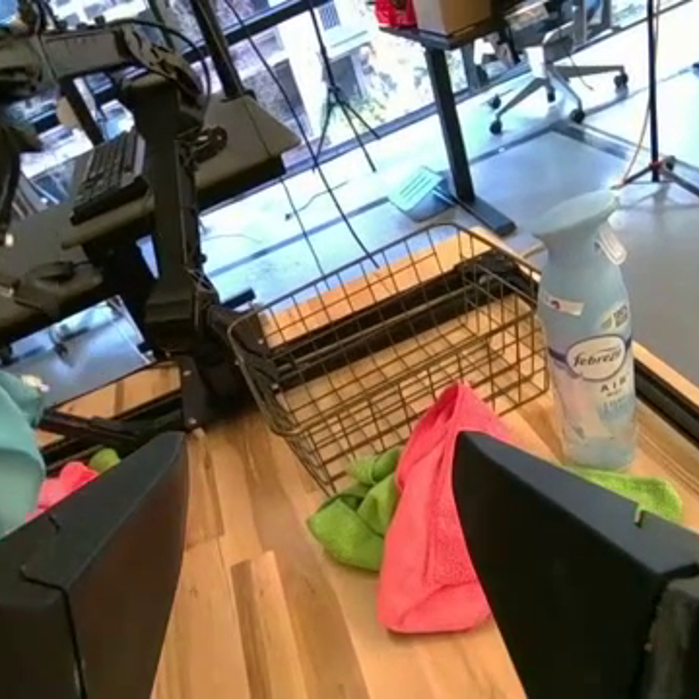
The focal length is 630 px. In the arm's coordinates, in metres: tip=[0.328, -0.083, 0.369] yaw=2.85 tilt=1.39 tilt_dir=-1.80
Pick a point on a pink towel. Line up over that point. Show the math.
Pink towel: pixel (433, 600)
Spot straight below the gripper: below the picture
Gap right in the picture ≈ -0.009 m
Gap up in the picture ≈ 0.221 m
Picture right, in the arm's axes = (cos(yaw), sin(yaw)) = (cos(2.85), sin(2.85)) = (-0.958, 0.287)
Picture up, in the arm's axes = (-sin(yaw), cos(yaw)) = (-0.287, -0.958)
Move = gap right * picture right + gap up * picture up = -0.009 * (-0.958, 0.287) + 0.221 * (-0.287, -0.958) = (-0.055, -0.214) m
New position = tip + move = (0.328, -0.083) + (-0.055, -0.214) = (0.273, -0.297) m
Length of the move = sqrt((-0.055)^2 + (-0.214)^2) = 0.221 m
Lined up before moving (within 0.02 m)? 0.221 >= 0.02, so no
